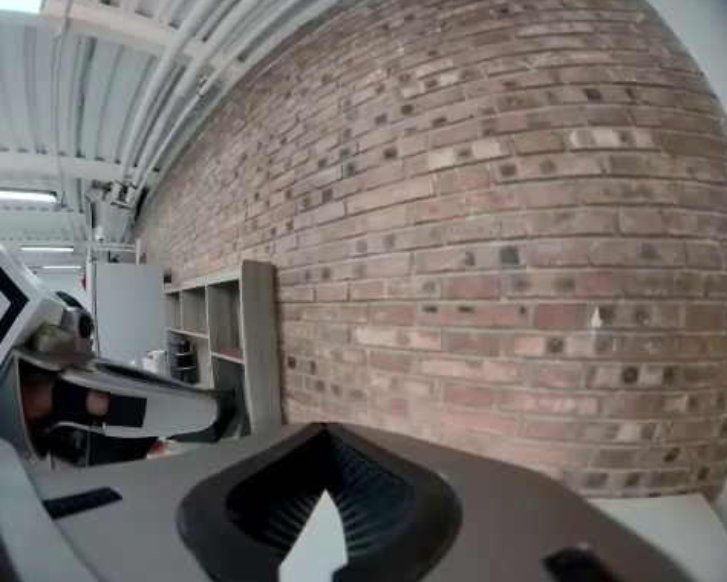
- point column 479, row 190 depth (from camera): 46.3 cm
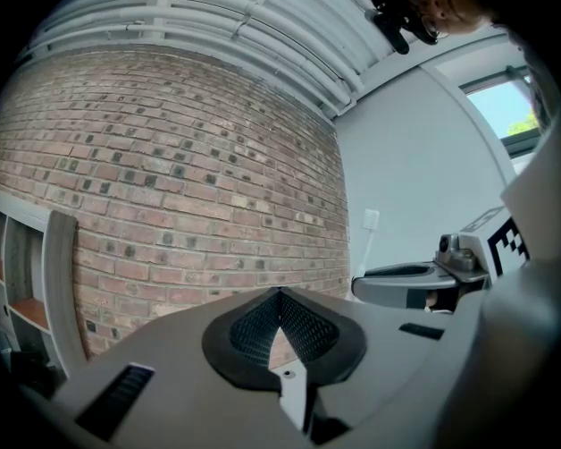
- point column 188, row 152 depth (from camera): 41.0 cm
